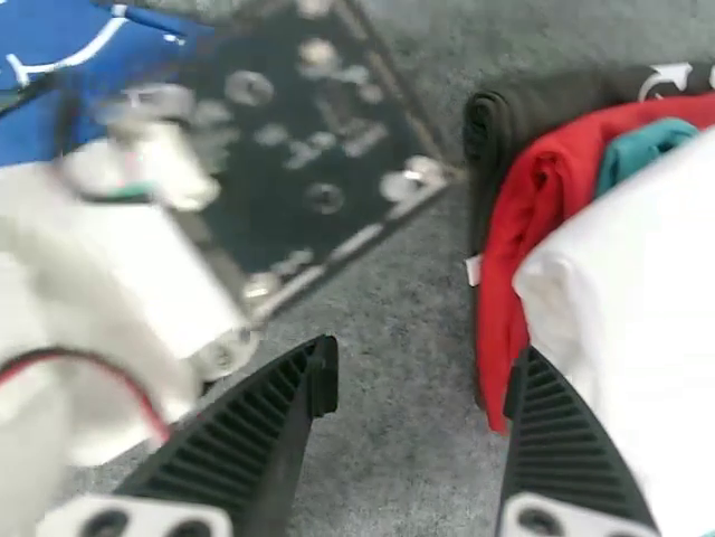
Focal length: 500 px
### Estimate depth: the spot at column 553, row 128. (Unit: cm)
22.3 cm

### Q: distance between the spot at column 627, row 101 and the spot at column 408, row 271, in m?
0.133 m

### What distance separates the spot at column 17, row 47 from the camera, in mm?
231 mm

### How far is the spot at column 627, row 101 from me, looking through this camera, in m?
0.242 m

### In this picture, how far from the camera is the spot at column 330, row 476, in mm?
275 mm

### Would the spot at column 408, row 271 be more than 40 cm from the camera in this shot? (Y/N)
N

